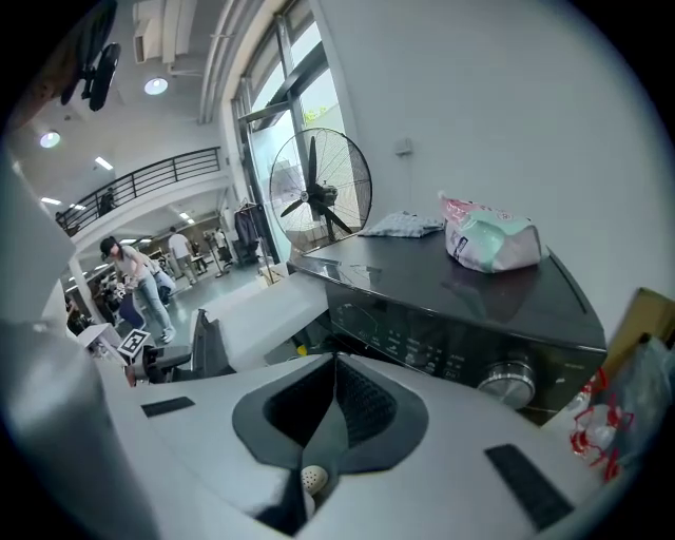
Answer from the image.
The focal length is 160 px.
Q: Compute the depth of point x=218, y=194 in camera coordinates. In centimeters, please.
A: Close to 378.0 centimeters.
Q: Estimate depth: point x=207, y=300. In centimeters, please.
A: The depth is 239.1 centimeters.
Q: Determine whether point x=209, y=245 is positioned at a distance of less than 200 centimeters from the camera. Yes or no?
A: no
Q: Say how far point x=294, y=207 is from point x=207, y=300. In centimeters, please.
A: The distance is about 263.6 centimeters.
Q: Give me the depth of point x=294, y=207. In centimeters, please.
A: The depth is 100.1 centimeters.
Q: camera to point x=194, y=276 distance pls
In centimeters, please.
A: Estimated at 352.2 centimeters.
